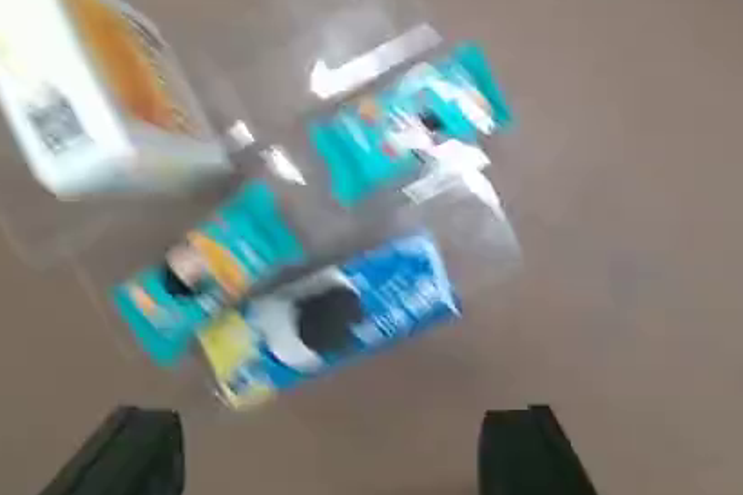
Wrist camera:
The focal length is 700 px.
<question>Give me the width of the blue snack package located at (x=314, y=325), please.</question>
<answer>~0.067 metres</answer>
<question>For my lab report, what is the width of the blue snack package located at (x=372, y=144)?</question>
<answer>~0.052 metres</answer>
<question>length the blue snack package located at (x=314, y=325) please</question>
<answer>~0.178 metres</answer>
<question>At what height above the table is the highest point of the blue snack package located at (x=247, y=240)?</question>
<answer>~0.131 metres</answer>
